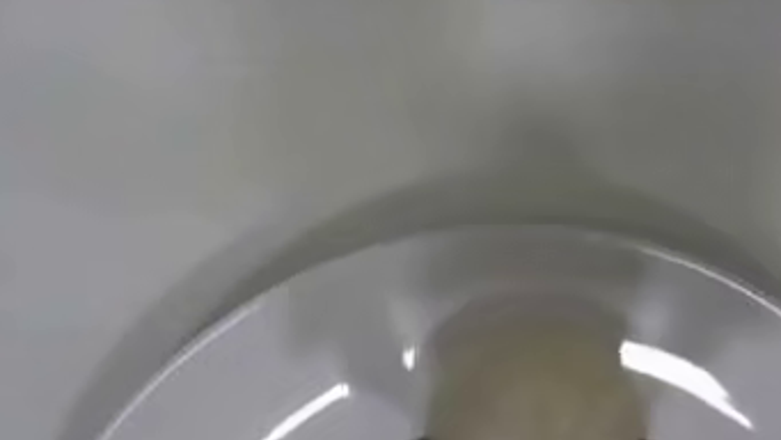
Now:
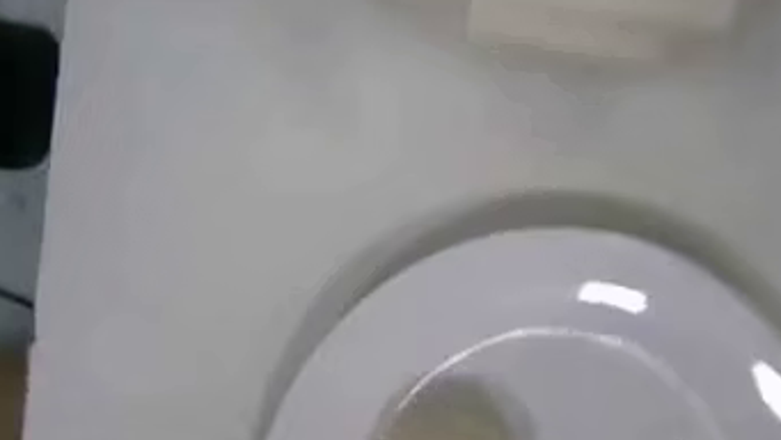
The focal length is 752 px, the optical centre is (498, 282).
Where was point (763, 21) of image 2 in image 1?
out of view
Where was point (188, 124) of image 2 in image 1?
out of view
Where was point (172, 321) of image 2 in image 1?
out of view
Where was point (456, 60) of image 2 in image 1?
out of view
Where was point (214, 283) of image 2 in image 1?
out of view
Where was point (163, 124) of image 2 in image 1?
out of view
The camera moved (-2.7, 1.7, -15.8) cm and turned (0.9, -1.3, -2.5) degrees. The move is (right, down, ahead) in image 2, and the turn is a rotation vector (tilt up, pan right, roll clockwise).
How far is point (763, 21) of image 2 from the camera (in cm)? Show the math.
Match in image 1: out of view, so can't triangulate
Depth by eye ≈ 43.1 cm
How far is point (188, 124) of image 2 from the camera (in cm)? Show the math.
Match in image 1: out of view, so can't triangulate
Depth by eye ≈ 40.2 cm
